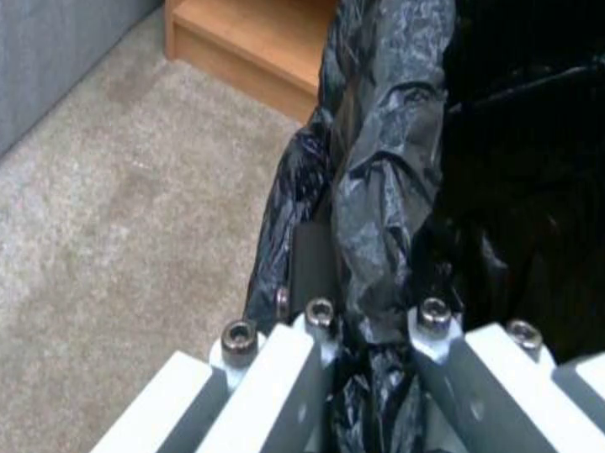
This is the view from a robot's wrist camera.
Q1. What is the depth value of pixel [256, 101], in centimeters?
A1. 68.0cm

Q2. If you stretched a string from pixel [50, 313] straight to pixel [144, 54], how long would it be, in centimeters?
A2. 37.7cm

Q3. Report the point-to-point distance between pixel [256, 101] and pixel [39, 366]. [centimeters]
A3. 42.0cm

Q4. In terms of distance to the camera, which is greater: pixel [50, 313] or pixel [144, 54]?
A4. pixel [144, 54]

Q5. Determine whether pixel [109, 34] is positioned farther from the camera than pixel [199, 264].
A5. yes

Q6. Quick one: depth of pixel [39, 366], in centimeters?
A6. 39.6cm

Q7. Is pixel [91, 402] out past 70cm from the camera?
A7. no

